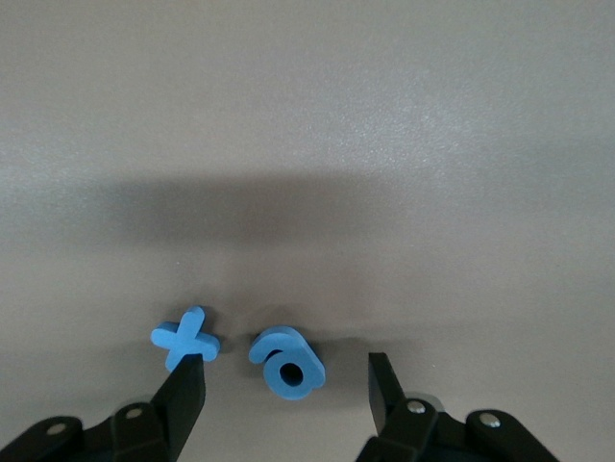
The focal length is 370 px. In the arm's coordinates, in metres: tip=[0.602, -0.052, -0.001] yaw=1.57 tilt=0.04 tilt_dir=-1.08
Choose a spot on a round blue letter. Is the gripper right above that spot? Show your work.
Round blue letter: at (286, 362)
Spot straight below the gripper: (285, 368)
Offset right in the image ≈ 0.001 m
Offset up in the image ≈ 0.003 m
Image right, in the arm's axes = (cos(yaw), sin(yaw)) = (cos(1.57), sin(1.57)) = (0.001, 1.000)
Image up, in the arm's axes = (-sin(yaw), cos(yaw)) = (-1.000, 0.001)
Move = offset right × image right + offset up × image up = 0.001 × (0.001, 1.000) + 0.003 × (-1.000, 0.001) = (-0.003, 0.001) m
Goal = tip + move = (0.602, -0.052) + (-0.003, 0.001) = (0.599, -0.051) m
Length of the move = √((-0.003)² + 0.001²) = 0.003 m
Lined up (within 0.02 m)? 0.003 < 0.02, so yes
